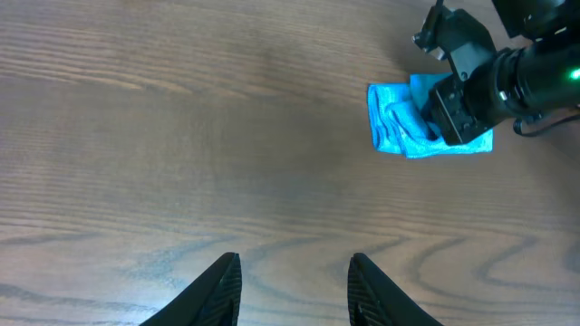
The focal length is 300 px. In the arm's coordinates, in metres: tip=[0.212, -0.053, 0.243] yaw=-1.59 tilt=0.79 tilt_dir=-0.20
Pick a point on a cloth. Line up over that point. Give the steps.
Cloth: at (393, 127)
Spot straight below the gripper: (250, 262)
Gap right in the image ≈ 0.178 m
Gap up in the image ≈ 0.170 m
Image right, in the arm's axes = (cos(yaw), sin(yaw)) = (cos(-1.59), sin(-1.59)) = (-0.019, -1.000)
Image up, in the arm's axes = (-sin(yaw), cos(yaw)) = (1.000, -0.019)
Move = gap right × image right + gap up × image up = 0.178 × (-0.019, -1.000) + 0.170 × (1.000, -0.019) = (0.167, -0.181) m
Target = tip + move = (0.212, -0.053) + (0.167, -0.181) = (0.379, -0.234) m
Length of the move = √(0.167² + (-0.181)²) = 0.246 m
Lined up before the move (within 0.02 m)? 0.246 ≥ 0.02, so no
